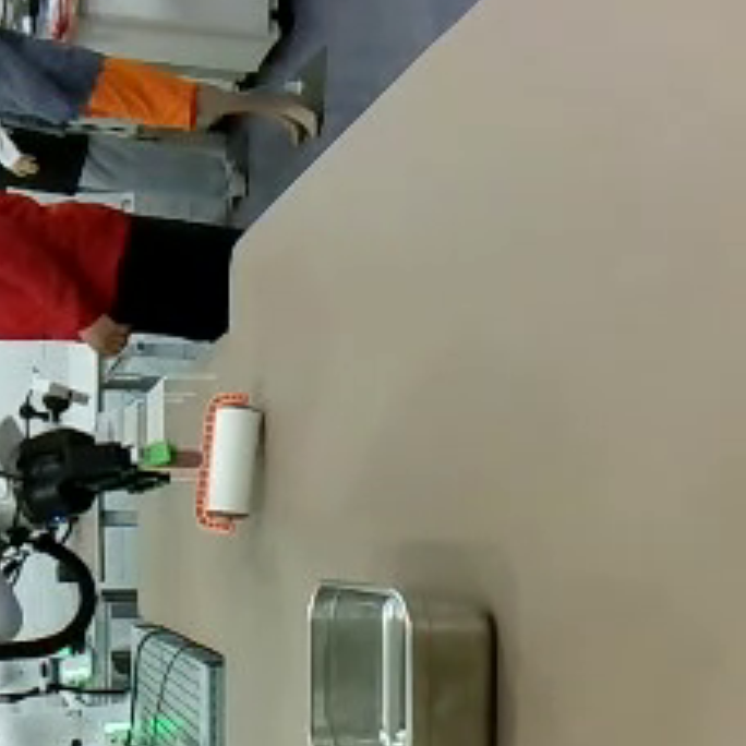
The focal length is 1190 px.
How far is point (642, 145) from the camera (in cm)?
50.1
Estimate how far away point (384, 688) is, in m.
0.763
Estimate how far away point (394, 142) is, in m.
0.797
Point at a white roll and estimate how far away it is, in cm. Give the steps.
Position in the image: (240, 426)
Edges: (227, 515), (238, 408)
Span in pixels = sqrt((238 - 227)**2 + (515 - 408)**2) = 108 px
Actual span ~ 10.4 cm
Distance from the camera = focal length * actual span / span in pixels = 1190 * 10.4 / 108 = 114.6 cm
